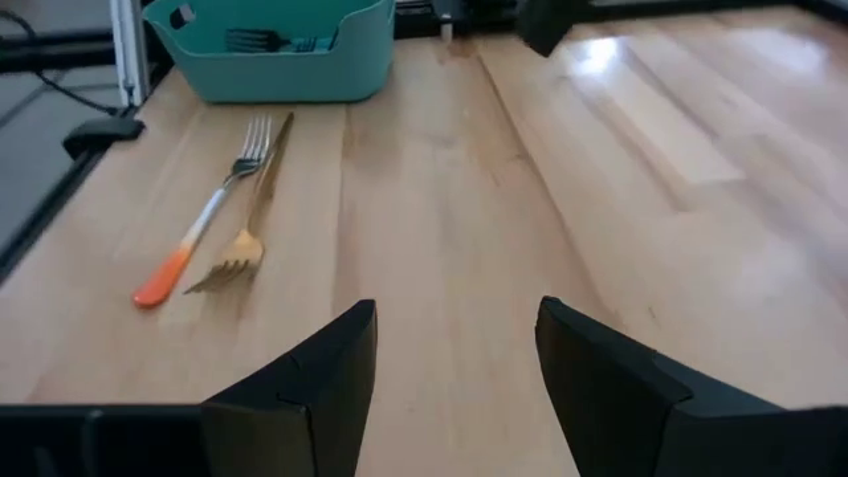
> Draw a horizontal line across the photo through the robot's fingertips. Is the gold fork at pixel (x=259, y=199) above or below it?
The gold fork at pixel (x=259, y=199) appears above the robot's fingertips in the photo.
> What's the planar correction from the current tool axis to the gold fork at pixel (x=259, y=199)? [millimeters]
You'd move 122 millimeters to the left and 21 millimeters down.
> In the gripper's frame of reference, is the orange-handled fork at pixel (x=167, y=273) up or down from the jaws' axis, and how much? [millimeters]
Move 48 millimeters down.
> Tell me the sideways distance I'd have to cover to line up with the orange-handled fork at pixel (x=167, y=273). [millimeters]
It's 156 millimeters to the left.
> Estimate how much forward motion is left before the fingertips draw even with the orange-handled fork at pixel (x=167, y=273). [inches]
Estimated 5.0 inches.
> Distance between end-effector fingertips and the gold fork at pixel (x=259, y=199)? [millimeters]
225 millimeters from the fingertips.
